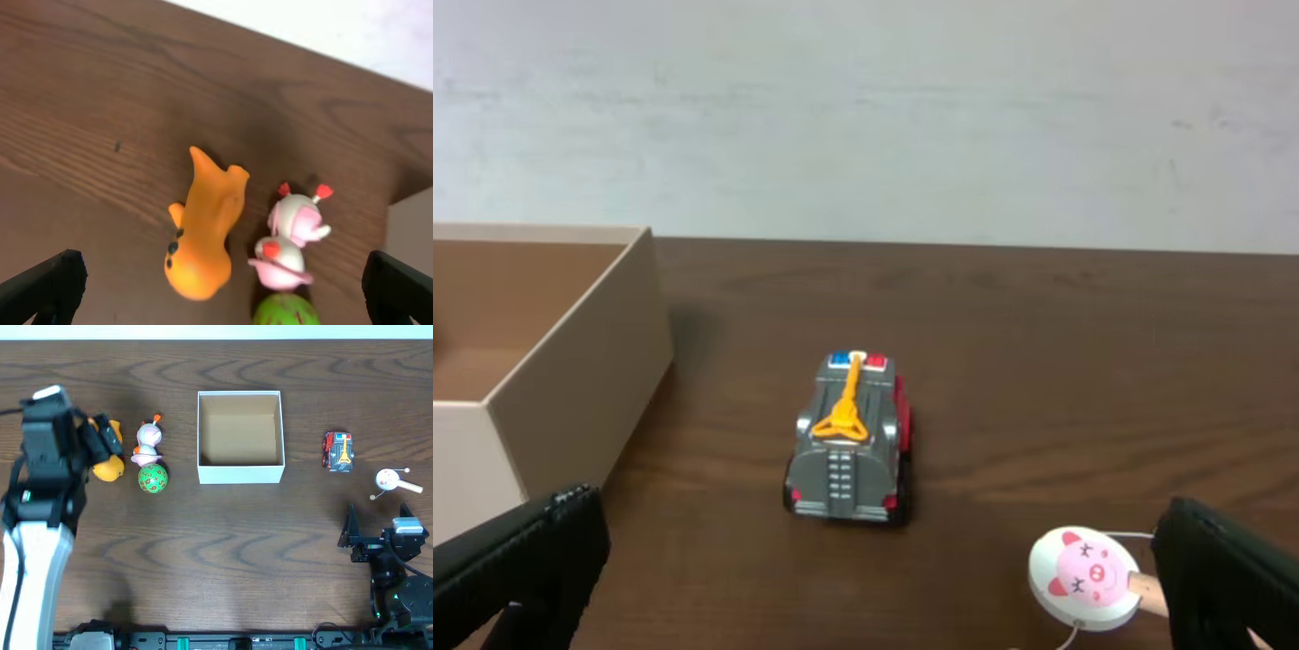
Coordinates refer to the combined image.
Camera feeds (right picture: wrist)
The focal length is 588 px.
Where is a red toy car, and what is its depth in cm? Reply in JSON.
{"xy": [852, 444], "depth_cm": 27.5}
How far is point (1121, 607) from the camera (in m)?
0.252
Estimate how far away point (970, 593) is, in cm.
27.0
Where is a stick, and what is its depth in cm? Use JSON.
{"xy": [1146, 590], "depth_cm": 26.0}
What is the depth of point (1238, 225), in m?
0.604
